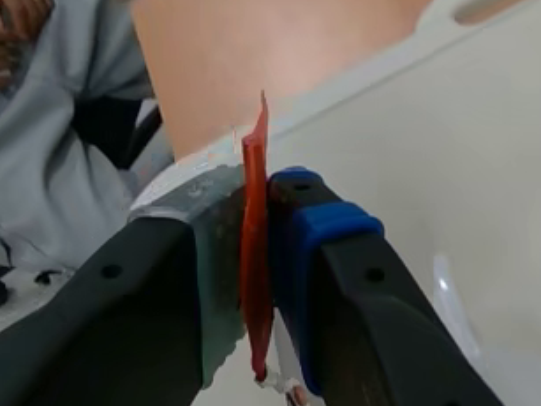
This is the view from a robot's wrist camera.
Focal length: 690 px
8.6 inches — is the point near (256, 214) closer than that to the camera? Answer: yes
Which is nearer to us in this shot, the spot at pixel (115, 83) or the spot at pixel (392, 55)? Use a full sentence. Answer: Checking the spot at pixel (115, 83) against the spot at pixel (392, 55), the one with less depth is the spot at pixel (392, 55).
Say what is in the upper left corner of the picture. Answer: It is part of a person wearing light grey clothing.
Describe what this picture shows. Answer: A dark two-fingered gripper holds a thin red object upright over a white surface, with a tan surface and someone in grey clothing in the background.
